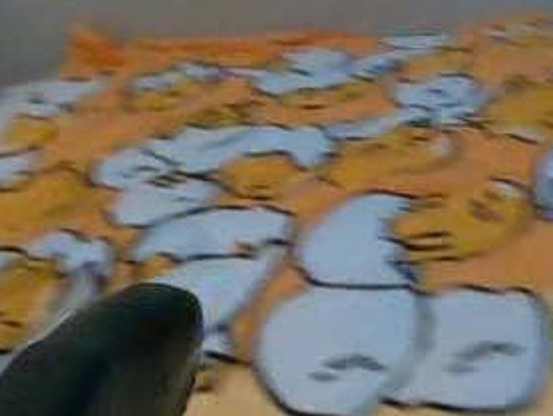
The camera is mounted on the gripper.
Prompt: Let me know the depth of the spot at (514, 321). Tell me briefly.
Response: Roughly 48.2 cm from the viewpoint.

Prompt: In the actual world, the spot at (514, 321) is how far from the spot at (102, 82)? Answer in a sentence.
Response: It comes to 83.2 cm.

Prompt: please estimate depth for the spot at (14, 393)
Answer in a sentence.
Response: It's about 7.3 cm away.

